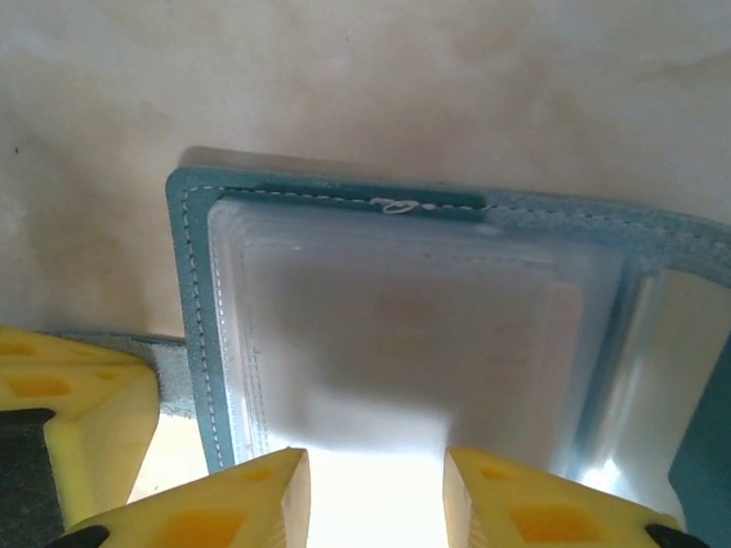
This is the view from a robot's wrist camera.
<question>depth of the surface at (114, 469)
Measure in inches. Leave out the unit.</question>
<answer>3.8</answer>
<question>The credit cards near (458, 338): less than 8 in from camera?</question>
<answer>Yep</answer>
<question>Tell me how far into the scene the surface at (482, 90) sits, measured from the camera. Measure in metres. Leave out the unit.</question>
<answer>0.078</answer>
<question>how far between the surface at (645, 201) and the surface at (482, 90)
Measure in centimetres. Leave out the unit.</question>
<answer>3.1</answer>
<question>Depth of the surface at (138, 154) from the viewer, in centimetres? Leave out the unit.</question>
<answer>9.8</answer>
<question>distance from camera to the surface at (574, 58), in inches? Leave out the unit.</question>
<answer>2.9</answer>
